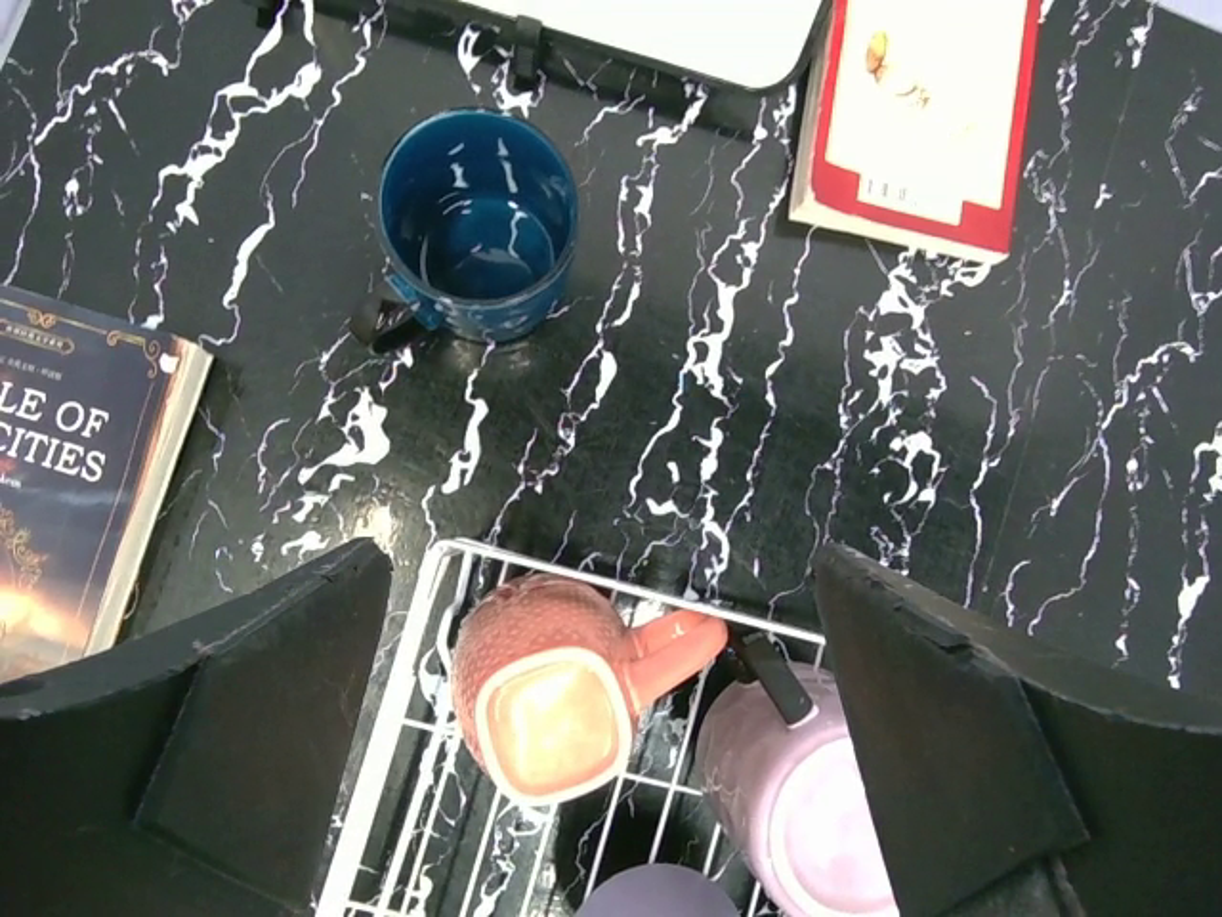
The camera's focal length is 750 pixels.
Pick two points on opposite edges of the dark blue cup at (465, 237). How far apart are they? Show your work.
Actual span ≈ 8.4 cm
Endpoints: (379, 219), (572, 260)
Span in the image = √((572 - 379)² + (260 - 219)²) = 197 px
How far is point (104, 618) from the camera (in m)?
0.348
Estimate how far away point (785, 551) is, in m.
0.409
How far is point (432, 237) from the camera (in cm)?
37.7
